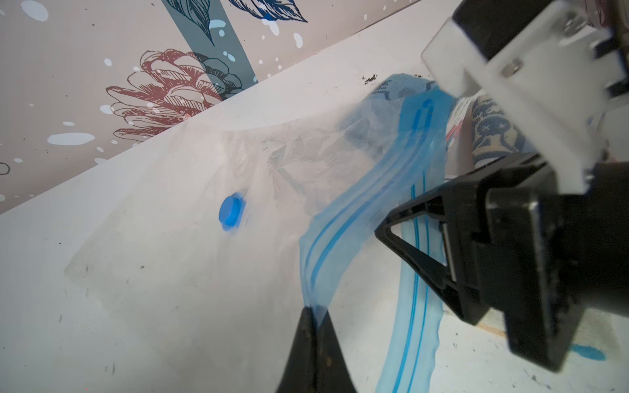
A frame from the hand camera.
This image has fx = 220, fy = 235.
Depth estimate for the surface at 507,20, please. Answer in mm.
87 millimeters
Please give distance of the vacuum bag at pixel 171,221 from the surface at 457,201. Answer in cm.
37.8 centimeters
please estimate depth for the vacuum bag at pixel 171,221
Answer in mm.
343 millimeters
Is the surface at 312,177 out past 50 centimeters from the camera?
No
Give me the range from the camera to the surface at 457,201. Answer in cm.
9.8 centimeters
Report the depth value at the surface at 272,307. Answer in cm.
25.7 centimeters
